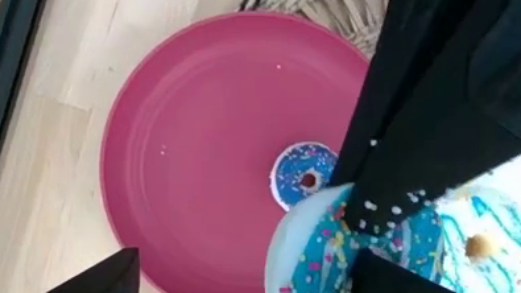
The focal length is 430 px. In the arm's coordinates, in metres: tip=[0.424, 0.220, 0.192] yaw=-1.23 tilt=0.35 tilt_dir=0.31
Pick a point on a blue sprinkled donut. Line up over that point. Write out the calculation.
Blue sprinkled donut: pixel (319, 285)
Where the gripper would land: (219, 221)
Gap right in the image ≈ 0.017 m
Gap up in the image ≈ -0.003 m
Image right, in the arm's axes = (cos(yaw), sin(yaw)) = (cos(-1.23), sin(-1.23)) = (0.334, -0.942)
Image up, in the arm's axes = (-sin(yaw), cos(yaw)) = (0.942, 0.334)
Move = gap right × image right + gap up × image up = 0.017 × (0.334, -0.942) + (-0.003) × (0.942, 0.334) = (0.003, -0.017) m
Target = tip + move = (0.424, 0.220) + (0.003, -0.017) = (0.427, 0.203) m
Distance to move = √(0.003² + (-0.017)²) = 0.017 m
Lined up before moving (within 0.02 m)? 0.017 < 0.02, so yes
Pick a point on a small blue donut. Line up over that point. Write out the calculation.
Small blue donut: pixel (306, 174)
Where the gripper would land: (219, 221)
Gap right in the image ≈ 0.057 m
Gap up in the image ≈ 0.031 m
Image right, in the arm's axes = (cos(yaw), sin(yaw)) = (cos(-1.23), sin(-1.23)) = (0.334, -0.942)
Image up, in the arm's axes = (-sin(yaw), cos(yaw)) = (0.942, 0.334)
Move = gap right × image right + gap up × image up = 0.057 × (0.334, -0.942) + 0.031 × (0.942, 0.334) = (0.048, -0.043) m
Target = tip + move = (0.424, 0.220) + (0.048, -0.043) = (0.472, 0.177) m
Distance to move = √(0.048² + (-0.043)²) = 0.064 m
Lined up before moving (within 0.02 m)? 0.064 ≥ 0.02, so no
